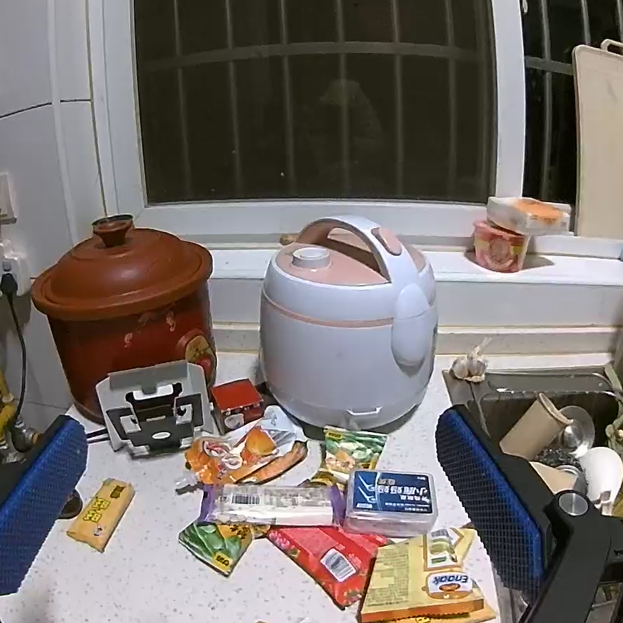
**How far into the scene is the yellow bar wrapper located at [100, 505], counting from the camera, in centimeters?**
It's roughly 38.5 cm from the lens.

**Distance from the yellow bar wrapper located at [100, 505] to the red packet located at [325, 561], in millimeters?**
The distance is about 228 mm.

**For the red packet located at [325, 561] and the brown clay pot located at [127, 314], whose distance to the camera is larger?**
The brown clay pot sits farther back.

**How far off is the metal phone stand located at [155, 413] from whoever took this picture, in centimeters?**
Depth: 43.1 cm.

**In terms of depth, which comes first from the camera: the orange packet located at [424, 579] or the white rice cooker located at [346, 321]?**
The orange packet sits closer.

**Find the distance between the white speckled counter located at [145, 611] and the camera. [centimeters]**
It's about 28.8 cm away.

